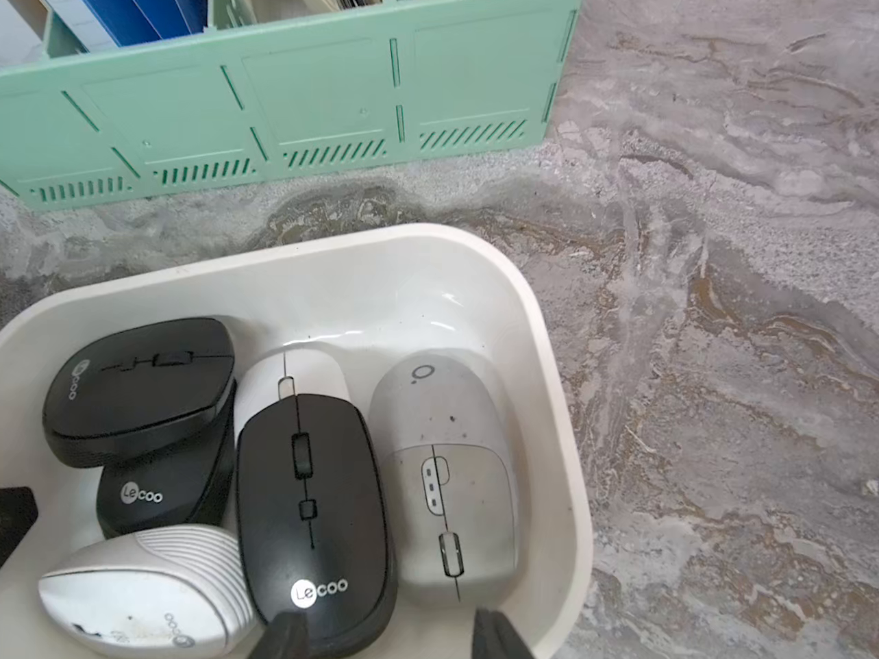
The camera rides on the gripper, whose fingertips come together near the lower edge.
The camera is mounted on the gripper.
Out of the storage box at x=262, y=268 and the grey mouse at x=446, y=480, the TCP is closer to the grey mouse.
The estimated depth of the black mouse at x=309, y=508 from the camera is 17 centimeters.
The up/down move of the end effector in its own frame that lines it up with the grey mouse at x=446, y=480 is 4 centimeters down.
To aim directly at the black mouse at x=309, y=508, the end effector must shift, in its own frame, down.
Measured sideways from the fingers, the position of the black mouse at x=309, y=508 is 4 centimeters left.
